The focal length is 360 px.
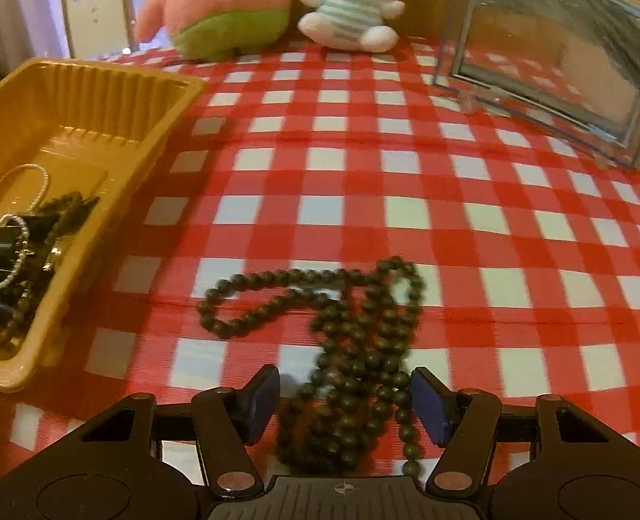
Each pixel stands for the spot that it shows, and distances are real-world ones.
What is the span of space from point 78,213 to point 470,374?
268mm

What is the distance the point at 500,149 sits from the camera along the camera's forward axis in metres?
0.279

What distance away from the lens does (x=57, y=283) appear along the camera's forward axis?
150 mm

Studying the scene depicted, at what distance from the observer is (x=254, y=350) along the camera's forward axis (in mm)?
178

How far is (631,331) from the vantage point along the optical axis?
0.550ft

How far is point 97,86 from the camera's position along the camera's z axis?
0.882ft

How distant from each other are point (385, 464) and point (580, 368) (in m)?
0.119

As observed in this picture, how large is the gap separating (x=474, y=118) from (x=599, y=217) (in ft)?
0.490

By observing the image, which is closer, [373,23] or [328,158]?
[328,158]

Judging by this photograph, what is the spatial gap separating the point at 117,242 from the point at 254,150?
127mm

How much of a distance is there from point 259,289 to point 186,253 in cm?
5.6

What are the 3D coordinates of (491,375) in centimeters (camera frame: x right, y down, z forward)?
(8.4, 5.6, 16.2)

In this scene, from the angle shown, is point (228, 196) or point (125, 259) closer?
point (125, 259)

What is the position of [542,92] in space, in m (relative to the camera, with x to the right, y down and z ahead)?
(0.207, -0.164, 0.279)

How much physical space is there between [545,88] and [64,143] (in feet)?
1.501

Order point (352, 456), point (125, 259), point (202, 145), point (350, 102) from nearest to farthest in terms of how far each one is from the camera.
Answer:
point (352, 456) → point (125, 259) → point (202, 145) → point (350, 102)

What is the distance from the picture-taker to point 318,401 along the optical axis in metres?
0.159

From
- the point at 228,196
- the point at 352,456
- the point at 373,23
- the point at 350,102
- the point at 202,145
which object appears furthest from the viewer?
the point at 373,23

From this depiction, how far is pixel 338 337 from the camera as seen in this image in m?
0.180

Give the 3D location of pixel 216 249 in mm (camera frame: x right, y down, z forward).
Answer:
(-63, -7, 220)

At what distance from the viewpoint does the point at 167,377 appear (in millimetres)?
169

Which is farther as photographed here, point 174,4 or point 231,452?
point 174,4

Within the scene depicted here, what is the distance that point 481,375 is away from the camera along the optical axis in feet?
0.532
